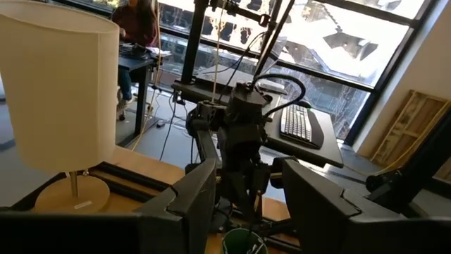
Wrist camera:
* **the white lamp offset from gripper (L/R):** 25.0 cm left
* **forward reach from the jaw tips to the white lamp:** 22.7 cm
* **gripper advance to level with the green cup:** 23.8 cm
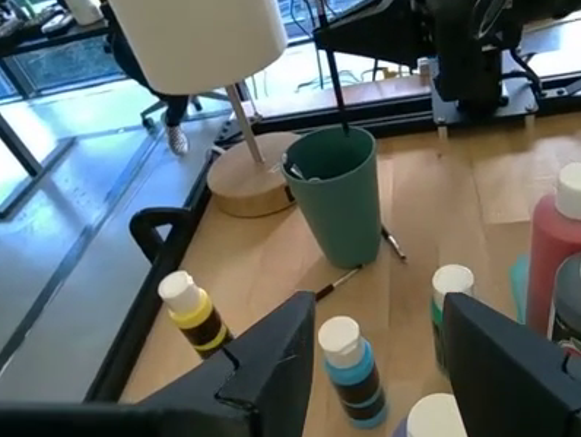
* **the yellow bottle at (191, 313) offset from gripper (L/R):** 12.4 cm left
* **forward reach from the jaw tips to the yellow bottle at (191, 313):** 23.2 cm
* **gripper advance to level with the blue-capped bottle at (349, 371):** 15.9 cm
